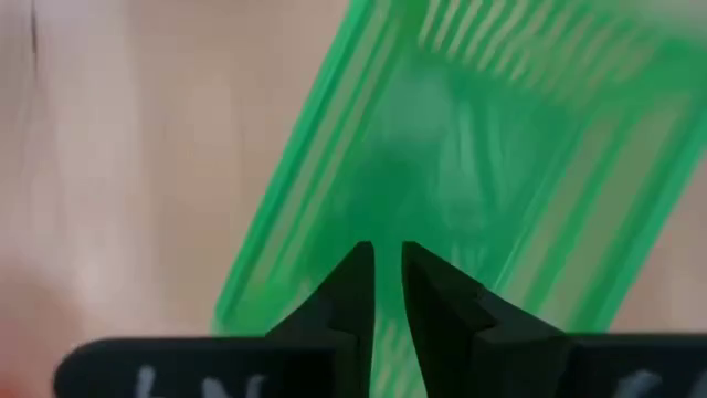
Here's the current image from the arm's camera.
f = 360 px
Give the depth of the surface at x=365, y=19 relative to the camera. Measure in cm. about 15 cm
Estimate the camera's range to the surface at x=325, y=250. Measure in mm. about 157 mm
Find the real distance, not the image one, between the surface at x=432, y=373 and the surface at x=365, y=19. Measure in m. about 0.13 m
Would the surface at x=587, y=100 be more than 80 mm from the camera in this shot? yes
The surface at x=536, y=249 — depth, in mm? about 147 mm
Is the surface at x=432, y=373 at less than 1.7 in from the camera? no
